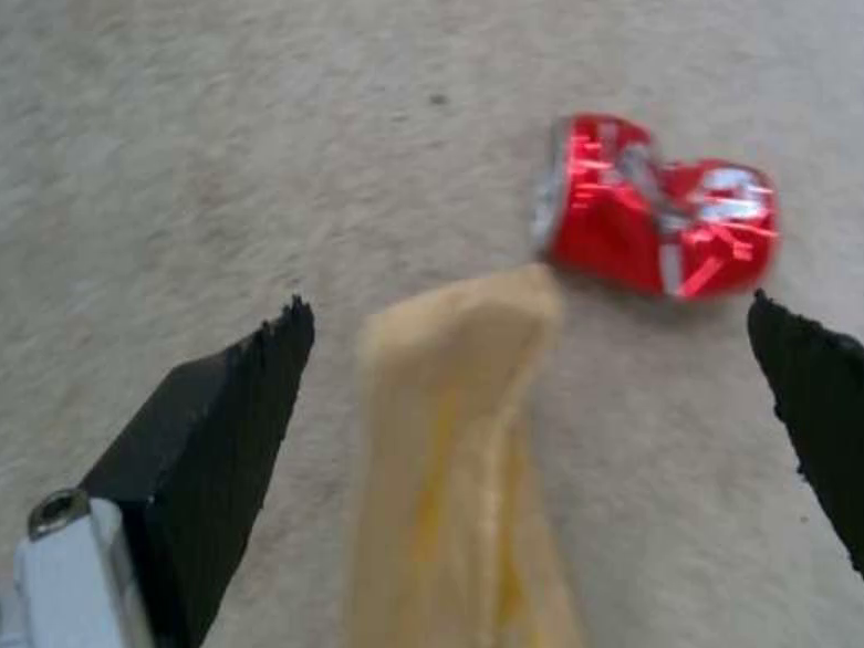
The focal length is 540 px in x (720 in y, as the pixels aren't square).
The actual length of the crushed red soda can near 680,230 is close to 12.5 cm.
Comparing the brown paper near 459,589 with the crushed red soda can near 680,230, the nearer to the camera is the brown paper.
